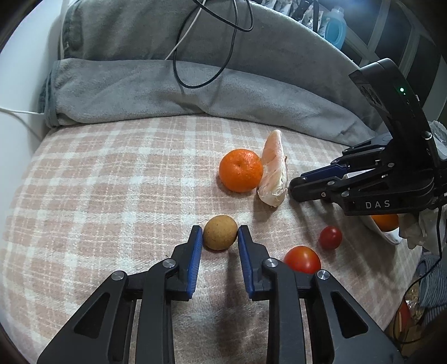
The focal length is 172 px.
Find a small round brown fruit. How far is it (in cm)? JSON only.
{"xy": [220, 236], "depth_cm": 11.6}
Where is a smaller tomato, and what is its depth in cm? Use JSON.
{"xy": [330, 237], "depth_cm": 13.5}
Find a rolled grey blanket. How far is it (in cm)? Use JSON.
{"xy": [167, 90], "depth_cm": 19.5}
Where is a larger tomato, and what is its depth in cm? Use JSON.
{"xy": [303, 259], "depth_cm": 10.6}
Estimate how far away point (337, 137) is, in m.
0.312
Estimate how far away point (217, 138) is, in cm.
20.8
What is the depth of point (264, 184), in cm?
14.6
